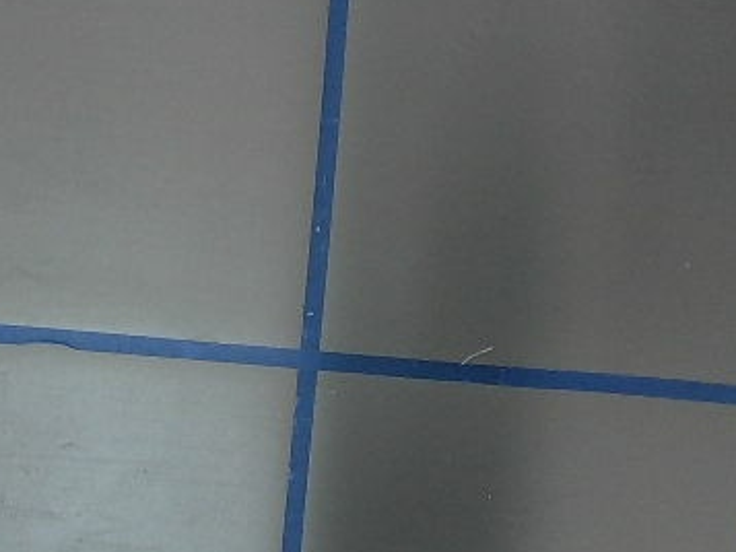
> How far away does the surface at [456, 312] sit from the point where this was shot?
490mm
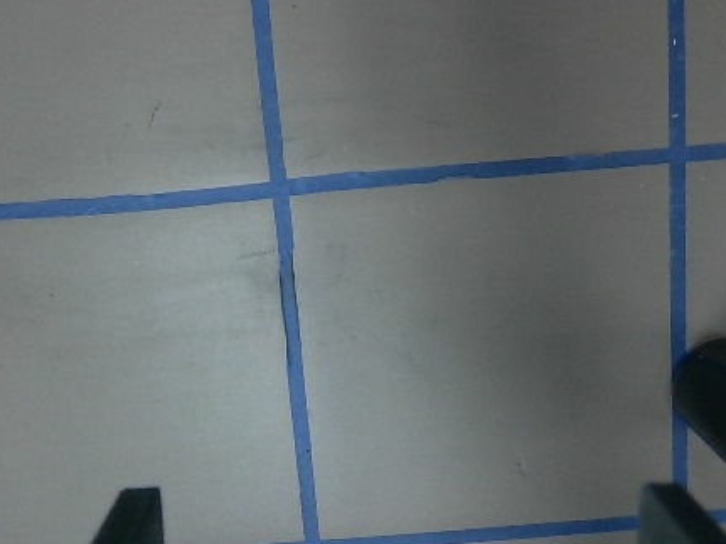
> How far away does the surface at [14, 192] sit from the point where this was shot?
463mm
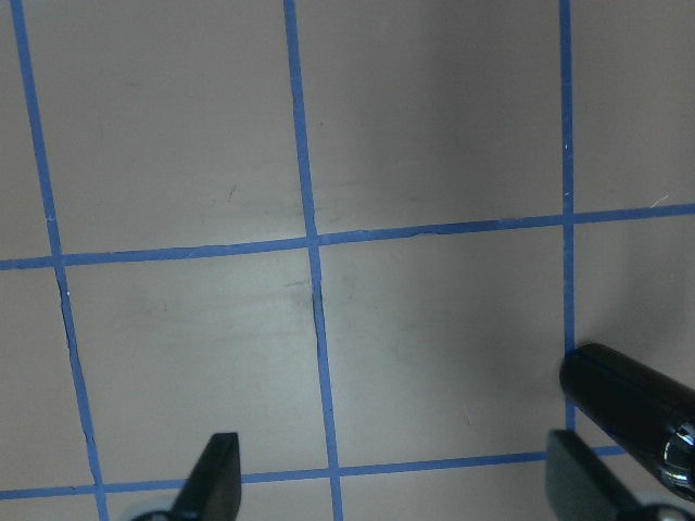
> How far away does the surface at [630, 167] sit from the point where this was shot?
461mm
